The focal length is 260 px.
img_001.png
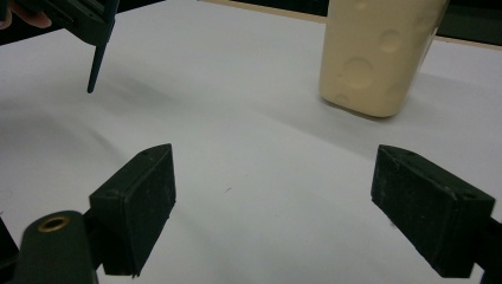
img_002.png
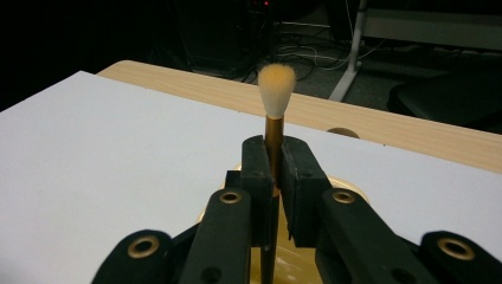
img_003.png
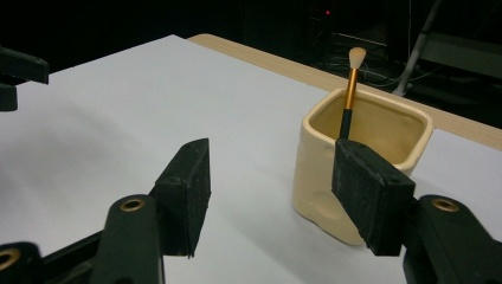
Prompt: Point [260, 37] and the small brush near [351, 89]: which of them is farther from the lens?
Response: point [260, 37]

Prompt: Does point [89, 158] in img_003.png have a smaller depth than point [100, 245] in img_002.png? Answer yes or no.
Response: No.

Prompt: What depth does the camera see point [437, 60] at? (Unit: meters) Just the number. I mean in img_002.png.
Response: 1.657

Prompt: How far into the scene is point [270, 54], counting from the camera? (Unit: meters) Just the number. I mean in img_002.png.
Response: 1.837

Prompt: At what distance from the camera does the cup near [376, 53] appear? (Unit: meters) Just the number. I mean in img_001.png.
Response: 0.208

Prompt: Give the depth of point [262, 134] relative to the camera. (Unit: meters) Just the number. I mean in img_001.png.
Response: 0.241

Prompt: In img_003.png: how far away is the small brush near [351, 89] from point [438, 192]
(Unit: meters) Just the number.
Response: 0.162

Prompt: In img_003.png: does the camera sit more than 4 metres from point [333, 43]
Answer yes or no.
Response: No.

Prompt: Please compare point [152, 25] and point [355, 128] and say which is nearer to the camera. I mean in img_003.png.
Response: point [355, 128]

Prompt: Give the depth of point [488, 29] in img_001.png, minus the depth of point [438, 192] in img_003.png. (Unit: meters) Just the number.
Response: 1.019

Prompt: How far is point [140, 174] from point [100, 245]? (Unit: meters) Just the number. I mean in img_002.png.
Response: 0.090

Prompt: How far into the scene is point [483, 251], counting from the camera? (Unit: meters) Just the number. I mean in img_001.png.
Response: 0.064

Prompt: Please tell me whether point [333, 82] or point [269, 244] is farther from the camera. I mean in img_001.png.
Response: point [333, 82]

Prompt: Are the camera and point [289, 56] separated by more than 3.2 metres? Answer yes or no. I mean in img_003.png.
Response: No.

